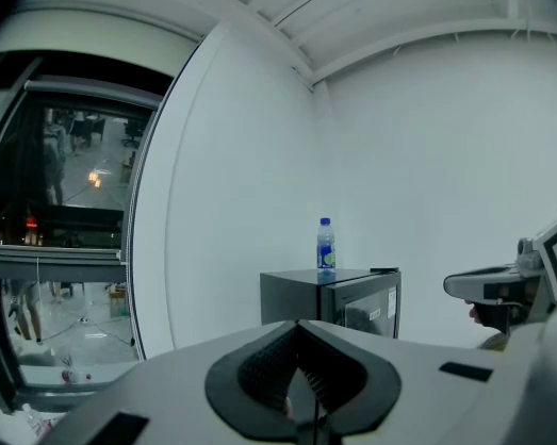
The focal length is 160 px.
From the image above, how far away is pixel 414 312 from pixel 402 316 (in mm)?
79

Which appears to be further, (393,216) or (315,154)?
(315,154)

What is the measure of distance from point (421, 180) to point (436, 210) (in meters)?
0.192

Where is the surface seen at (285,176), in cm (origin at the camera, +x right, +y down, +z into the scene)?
(3.9, -25.3, 86.5)

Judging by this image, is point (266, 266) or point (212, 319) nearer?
point (212, 319)

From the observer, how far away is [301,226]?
0.889 meters

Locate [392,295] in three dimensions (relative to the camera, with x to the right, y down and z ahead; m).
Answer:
(0.376, 0.238, 0.423)

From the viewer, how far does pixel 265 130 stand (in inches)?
32.19

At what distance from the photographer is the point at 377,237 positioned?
855mm

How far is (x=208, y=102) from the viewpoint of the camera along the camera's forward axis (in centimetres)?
61.2

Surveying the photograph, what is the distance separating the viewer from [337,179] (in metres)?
1.062

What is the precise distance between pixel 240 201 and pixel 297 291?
42.6cm

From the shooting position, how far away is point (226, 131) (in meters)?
0.658

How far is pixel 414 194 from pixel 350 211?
0.405m

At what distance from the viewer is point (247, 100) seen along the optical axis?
2.499 feet

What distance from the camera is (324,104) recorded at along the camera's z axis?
4.007ft

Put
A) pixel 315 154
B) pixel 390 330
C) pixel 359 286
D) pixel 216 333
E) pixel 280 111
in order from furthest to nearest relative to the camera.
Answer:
1. pixel 315 154
2. pixel 280 111
3. pixel 216 333
4. pixel 390 330
5. pixel 359 286

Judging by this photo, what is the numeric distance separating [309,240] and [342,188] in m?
0.447

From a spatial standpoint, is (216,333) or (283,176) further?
(283,176)

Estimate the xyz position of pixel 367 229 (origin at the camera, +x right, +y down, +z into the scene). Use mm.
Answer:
(550, 36, 903)

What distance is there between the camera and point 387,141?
87.0cm

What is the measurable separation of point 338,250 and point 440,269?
61.6cm

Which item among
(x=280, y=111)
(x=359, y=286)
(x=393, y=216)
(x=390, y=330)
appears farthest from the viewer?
(x=280, y=111)
